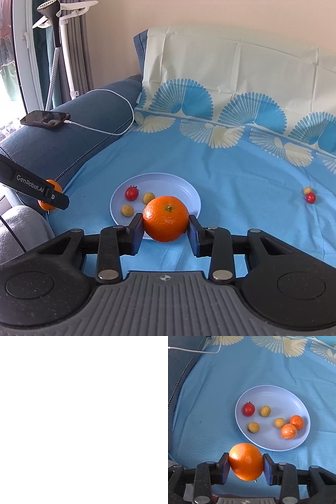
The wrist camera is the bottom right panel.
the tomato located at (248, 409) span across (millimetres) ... 31
